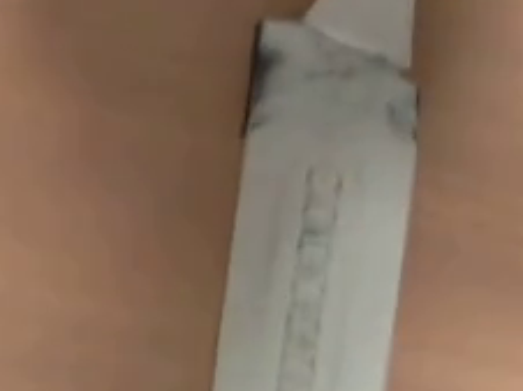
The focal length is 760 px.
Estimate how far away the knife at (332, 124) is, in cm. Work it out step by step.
Real span ≈ 4.4 cm
Edge pixels: (249, 113), (414, 135)
Apparent span = sqrt((414 - 249)^2 + (135 - 113)^2) = 166 px
Distance = focal length * real span / apparent span = 760 * 4.4 / 166 = 20.1 cm
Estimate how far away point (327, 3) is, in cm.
20.1
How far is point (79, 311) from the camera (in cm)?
20.0
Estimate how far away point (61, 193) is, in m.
0.206
